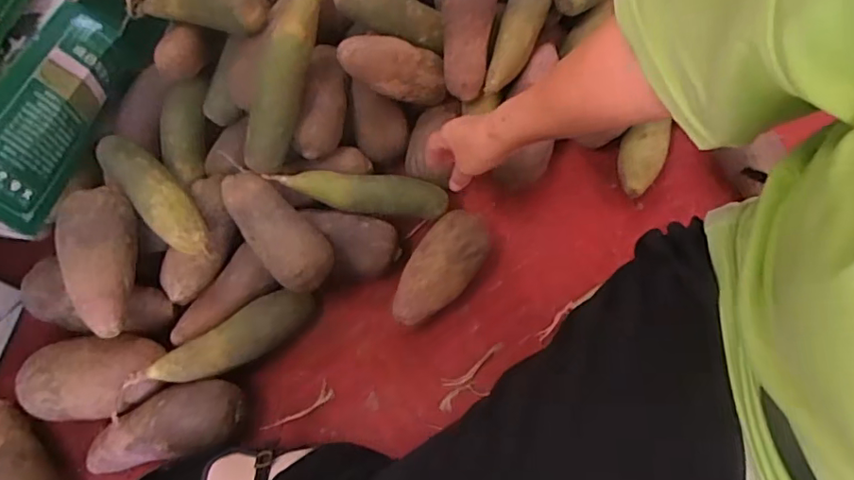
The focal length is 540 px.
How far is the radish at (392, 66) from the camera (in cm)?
69.4
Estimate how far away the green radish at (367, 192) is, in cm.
68.2
